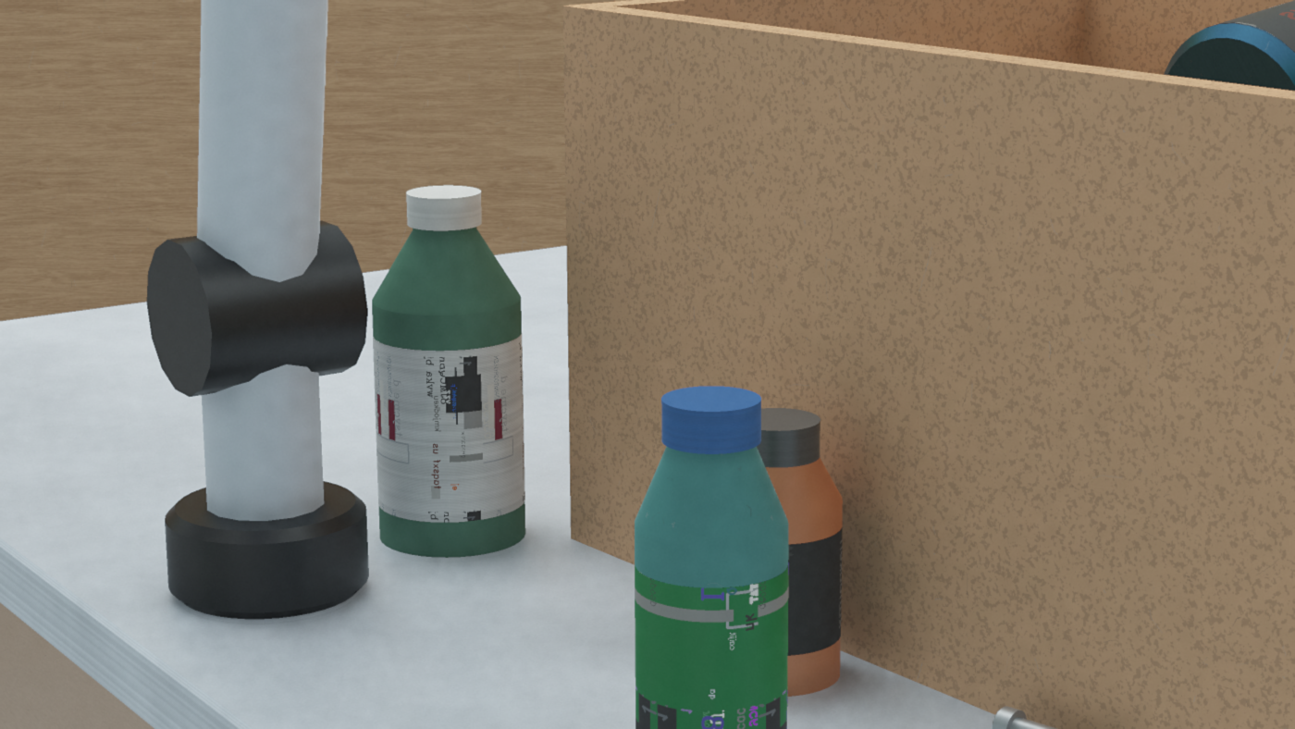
Of the two, the spot at pixel column 860, row 266 and the bottle @ column 449, row 387, which one is farther back? Answer in JSON. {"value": "bottle @ column 449, row 387"}
Depth estimate for the spot at pixel column 440, row 136, please. Report lengths in centimeters. Answer in JSON. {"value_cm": 397}
Based on this photo, what's the distance between the bottle @ column 449, row 387 and the spot at pixel column 860, row 266? Report lengths in centimeters. Answer in JSON. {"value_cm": 20}
I want to know how far the spot at pixel column 794, row 297 is from the camera. Report lengths in centimeters. Answer in JSON. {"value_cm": 87}
Estimate the camera's range to the spot at pixel column 151, row 125. Report lengths in centimeters. Answer in JSON. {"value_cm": 397}
Estimate how far from the lens the spot at pixel column 914, row 593 is. Report lengths in centimeters. Answer in JSON. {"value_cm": 84}
